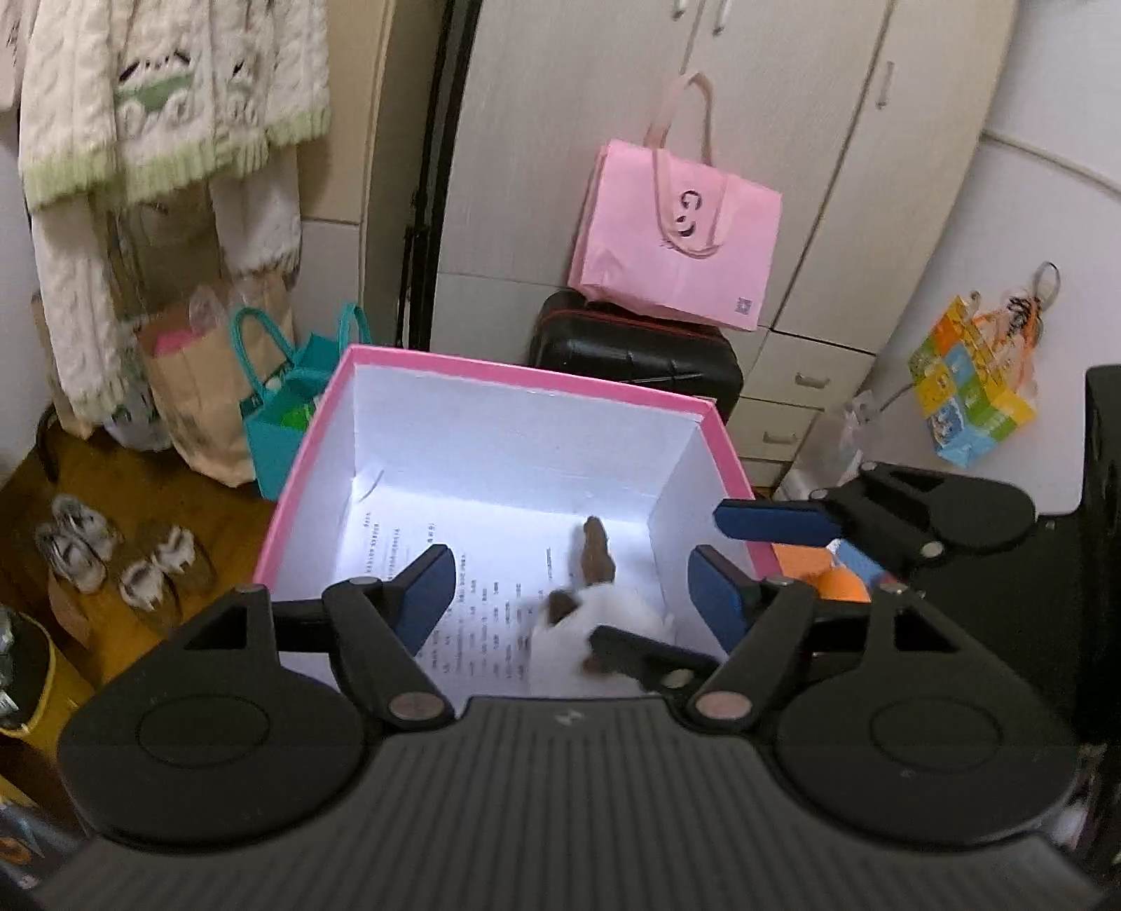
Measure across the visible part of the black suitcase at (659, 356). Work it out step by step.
Actual span ≈ 36.8 cm
Opposite edges: (537, 322), (743, 381)
Apparent span = sqrt((743 - 537)^2 + (381 - 322)^2) = 214 px
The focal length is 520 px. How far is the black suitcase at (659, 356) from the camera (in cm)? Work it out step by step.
Depth = focal length * actual span / apparent span = 520 * 36.8 / 214 = 89.4 cm
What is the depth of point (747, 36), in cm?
65.5
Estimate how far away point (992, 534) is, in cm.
12.3
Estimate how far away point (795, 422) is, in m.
1.263
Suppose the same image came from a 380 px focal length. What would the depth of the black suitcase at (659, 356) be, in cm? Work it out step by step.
Depth = focal length * actual span / apparent span = 380 * 36.8 / 214 = 65.3 cm
